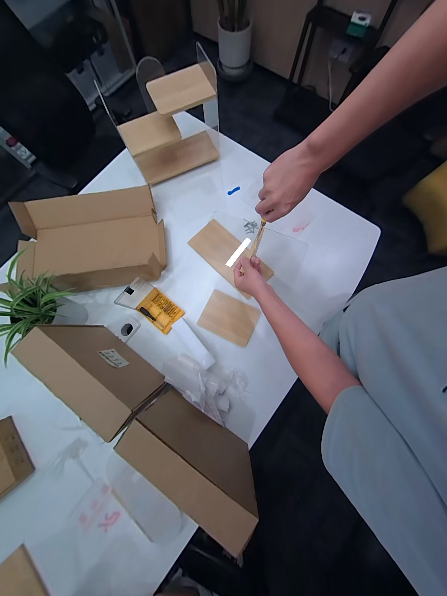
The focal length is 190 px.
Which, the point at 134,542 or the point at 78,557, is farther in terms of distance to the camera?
the point at 134,542

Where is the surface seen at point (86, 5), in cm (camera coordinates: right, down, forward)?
(-102.0, -217.8, 140.2)

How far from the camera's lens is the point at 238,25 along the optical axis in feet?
4.826

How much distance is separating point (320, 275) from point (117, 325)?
0.819 metres

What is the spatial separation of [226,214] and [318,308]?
0.537 metres

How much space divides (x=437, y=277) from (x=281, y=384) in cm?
52.9

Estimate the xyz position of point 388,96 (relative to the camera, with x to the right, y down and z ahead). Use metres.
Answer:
(0.202, -0.246, 0.230)

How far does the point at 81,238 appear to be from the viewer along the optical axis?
0.779 metres

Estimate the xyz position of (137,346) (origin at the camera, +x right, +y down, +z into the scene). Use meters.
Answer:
(-0.314, 0.177, 0.685)

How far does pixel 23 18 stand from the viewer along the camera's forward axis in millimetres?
1257

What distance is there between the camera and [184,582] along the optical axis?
0.622 metres

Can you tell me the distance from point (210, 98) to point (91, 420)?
3.179ft

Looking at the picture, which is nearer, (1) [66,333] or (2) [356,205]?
(1) [66,333]

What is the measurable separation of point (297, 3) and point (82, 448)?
2.742 metres

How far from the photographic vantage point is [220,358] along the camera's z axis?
0.680 meters

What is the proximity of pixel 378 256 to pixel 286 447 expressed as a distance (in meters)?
1.642

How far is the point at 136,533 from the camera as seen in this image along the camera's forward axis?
0.629 metres

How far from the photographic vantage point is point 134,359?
24.80 inches

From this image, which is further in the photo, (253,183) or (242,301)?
(253,183)

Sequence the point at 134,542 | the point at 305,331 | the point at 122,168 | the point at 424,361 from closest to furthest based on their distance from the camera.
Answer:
the point at 424,361, the point at 305,331, the point at 134,542, the point at 122,168

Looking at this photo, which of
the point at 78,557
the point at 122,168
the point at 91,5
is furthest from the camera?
the point at 91,5

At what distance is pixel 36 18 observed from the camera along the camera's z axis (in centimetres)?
128.8

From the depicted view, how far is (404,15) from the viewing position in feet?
3.407
